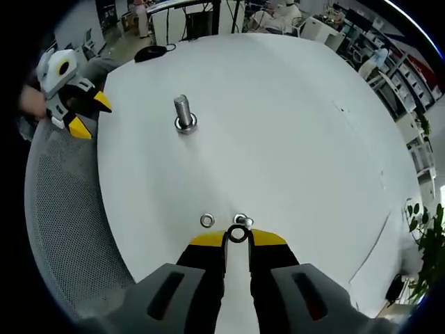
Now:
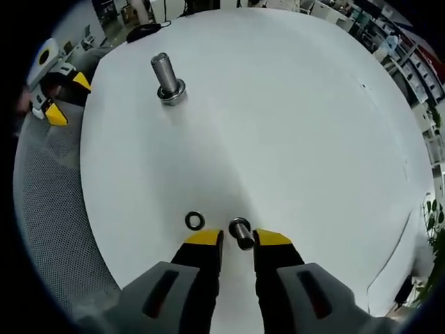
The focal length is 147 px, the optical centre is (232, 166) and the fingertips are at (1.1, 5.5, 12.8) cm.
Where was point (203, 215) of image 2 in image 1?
[213, 217]
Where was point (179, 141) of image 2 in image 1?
[194, 164]
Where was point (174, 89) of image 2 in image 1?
[189, 122]
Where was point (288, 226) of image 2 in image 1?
[282, 226]
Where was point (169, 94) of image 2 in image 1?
[184, 126]
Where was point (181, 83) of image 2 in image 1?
[193, 118]
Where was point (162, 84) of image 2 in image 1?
[180, 118]
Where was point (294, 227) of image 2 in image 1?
[289, 228]
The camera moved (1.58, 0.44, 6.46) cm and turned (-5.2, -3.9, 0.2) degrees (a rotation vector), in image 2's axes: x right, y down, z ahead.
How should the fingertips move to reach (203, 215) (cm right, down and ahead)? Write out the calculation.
Match in image 1: (213, 217)
Lens distortion: small
With the camera's turn undone = (213, 217) rotated by (5.2, 3.9, -0.2) degrees = (224, 202)
Parallax in x = 224 − 203 = 21 px
Pixels from centre = 224 − 232 = -8 px
Depth = (focal length × move right − pixels from centre × move ahead) / parallax = (147 × 1.58 − (-8) × 6.46) / 21 = (232.26 − (-51.68)) / 21 = 283.94 / 21 = 13.5 cm
Right of the camera ≈ -2.8 cm
Down from the camera ≈ 4.7 cm
From the fingertips = (right, down, depth) − fingertips = (-2.8, 4.7, 13.5) − (1.1, 5.5, 12.8) = (-3.9, -0.8, 0.7) cm
Between the fingers? maybe
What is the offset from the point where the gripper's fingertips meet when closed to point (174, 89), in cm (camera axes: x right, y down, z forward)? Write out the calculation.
Match in image 1: (189, 122)
Lens distortion: too large to triangulate
Estimated depth ≈ 14.9 cm
Right of the camera ≈ -6.8 cm
Down from the camera ≈ -9.2 cm
From the fingertips = (right, down, depth) − fingertips = (-6.8, -9.2, 14.9) − (1.1, 5.5, 12.8) = (-7.9, -14.7, 2.1) cm
Between the fingers? no
